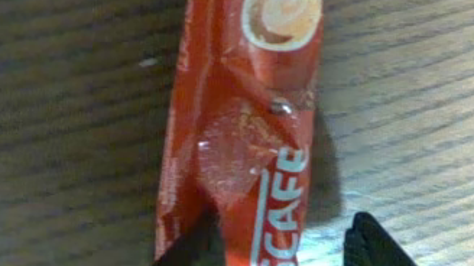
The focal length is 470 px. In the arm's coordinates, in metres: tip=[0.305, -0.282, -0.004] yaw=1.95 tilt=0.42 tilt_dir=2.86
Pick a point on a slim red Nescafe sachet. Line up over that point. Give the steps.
Slim red Nescafe sachet: at (240, 116)
Spot straight below the gripper: (276, 238)
Gap right in the picture ≈ -0.009 m
Gap up in the picture ≈ 0.027 m
Picture right, in the arm's axes = (cos(yaw), sin(yaw)) = (cos(1.95), sin(1.95)) = (-0.370, 0.929)
Picture up, in the arm's axes = (-sin(yaw), cos(yaw)) = (-0.929, -0.370)
Move = gap right · picture right + gap up · picture up = -0.009 · (-0.370, 0.929) + 0.027 · (-0.929, -0.370) = (-0.022, -0.018) m
Target = tip + move = (0.305, -0.282) + (-0.022, -0.018) = (0.283, -0.300) m
Length of the move = √((-0.022)² + (-0.018)²) = 0.028 m
Lined up to begin with (within 0.02 m)? 0.028 ≥ 0.02, so no
